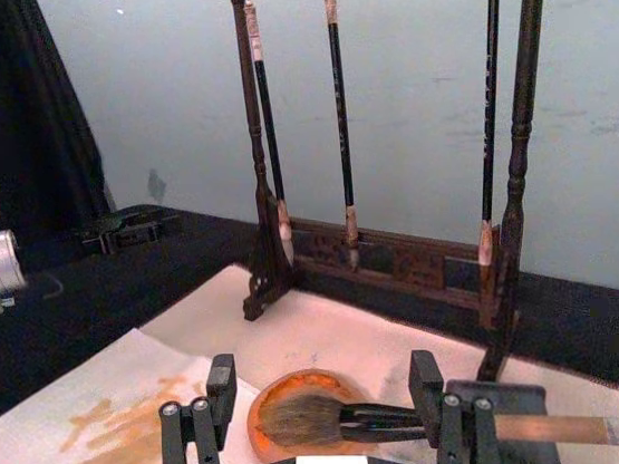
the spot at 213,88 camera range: 27.2 in
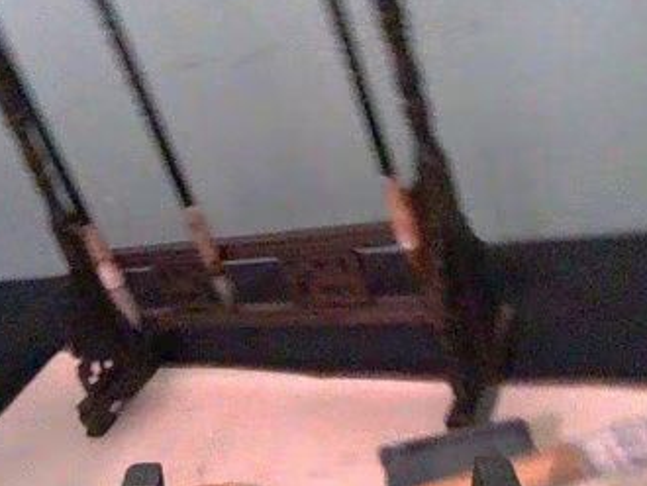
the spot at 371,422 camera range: 16.7 in
